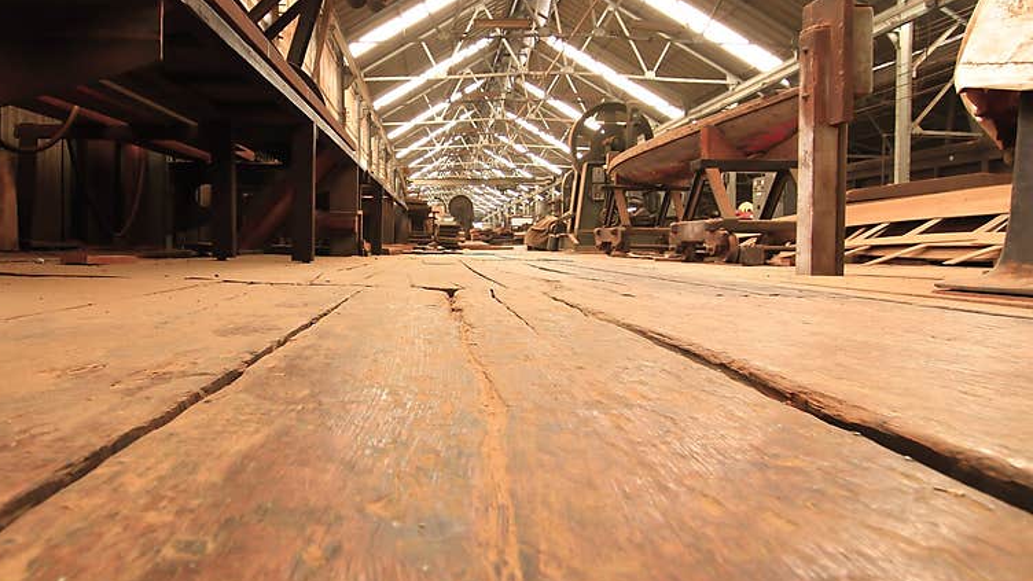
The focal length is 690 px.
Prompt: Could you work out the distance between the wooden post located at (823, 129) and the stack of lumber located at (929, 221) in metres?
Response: Around 1.32m

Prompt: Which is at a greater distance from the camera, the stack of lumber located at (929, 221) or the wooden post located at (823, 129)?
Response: The stack of lumber

